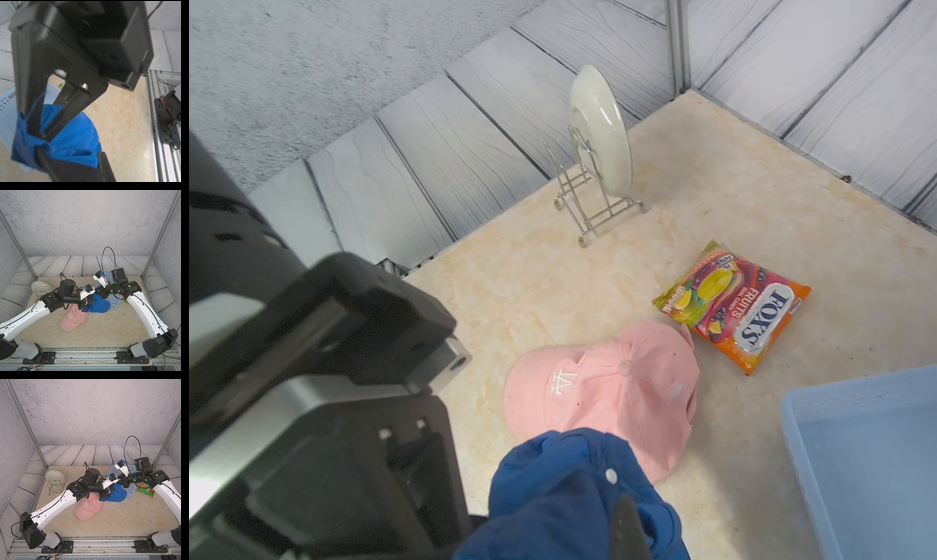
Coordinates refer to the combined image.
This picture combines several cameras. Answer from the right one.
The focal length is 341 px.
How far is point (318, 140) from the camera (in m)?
0.527
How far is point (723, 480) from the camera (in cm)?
36.8
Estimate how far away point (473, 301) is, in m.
0.583
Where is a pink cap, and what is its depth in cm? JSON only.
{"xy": [601, 386], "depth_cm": 36.8}
